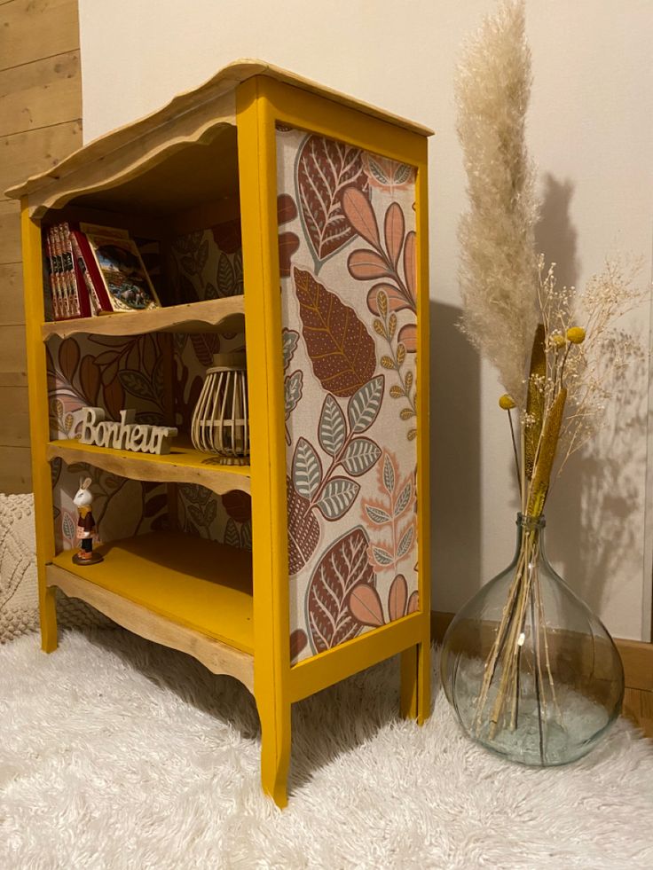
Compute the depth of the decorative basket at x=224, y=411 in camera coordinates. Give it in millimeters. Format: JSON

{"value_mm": 1578}

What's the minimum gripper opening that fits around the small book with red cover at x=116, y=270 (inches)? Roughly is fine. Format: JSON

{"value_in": 4}

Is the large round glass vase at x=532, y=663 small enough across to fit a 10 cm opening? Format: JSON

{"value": false}

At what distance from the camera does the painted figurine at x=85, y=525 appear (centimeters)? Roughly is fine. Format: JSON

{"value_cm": 187}

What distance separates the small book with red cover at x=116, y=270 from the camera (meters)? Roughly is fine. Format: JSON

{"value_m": 1.82}

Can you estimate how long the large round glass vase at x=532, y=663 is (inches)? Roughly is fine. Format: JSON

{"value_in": 15}

